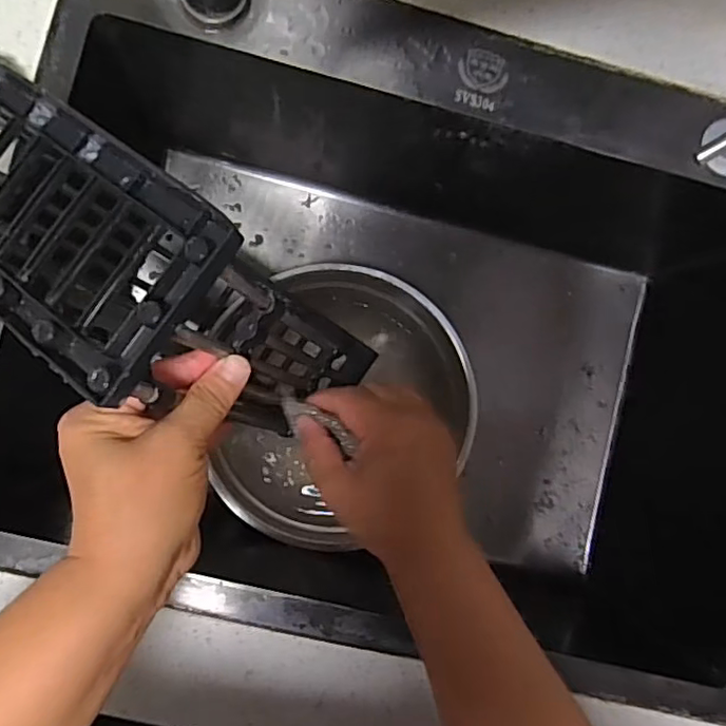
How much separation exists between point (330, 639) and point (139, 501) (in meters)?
0.211

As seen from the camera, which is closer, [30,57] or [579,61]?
[30,57]

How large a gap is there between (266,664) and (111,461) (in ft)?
0.702

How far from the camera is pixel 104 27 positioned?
431 mm

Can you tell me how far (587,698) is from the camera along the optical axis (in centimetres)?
43.8

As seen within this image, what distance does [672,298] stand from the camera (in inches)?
24.72

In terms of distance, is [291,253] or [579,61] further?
[291,253]

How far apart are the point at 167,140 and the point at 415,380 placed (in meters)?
0.333

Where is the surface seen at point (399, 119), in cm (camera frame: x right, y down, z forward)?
(3.3, -23.3, 60.0)

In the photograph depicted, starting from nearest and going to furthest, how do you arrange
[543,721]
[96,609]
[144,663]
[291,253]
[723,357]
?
[96,609], [543,721], [144,663], [723,357], [291,253]

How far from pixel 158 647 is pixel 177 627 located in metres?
0.017

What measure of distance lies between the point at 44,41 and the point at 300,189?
0.275 meters

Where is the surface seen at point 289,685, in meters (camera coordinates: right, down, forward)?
(-0.049, 0.210, 0.409)

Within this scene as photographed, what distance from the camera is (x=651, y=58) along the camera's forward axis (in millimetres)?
480

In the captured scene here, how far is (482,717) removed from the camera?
32.0 centimetres

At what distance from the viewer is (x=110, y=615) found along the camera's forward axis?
0.832 ft

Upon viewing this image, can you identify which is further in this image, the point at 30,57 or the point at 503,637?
the point at 30,57

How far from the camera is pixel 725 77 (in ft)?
1.611

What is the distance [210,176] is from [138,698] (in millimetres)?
457

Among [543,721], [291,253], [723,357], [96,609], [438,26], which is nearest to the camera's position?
[96,609]

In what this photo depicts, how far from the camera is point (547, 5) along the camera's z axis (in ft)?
1.539

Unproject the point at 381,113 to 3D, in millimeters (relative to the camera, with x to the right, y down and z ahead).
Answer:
(16, -240, 603)

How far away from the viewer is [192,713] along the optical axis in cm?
40.3
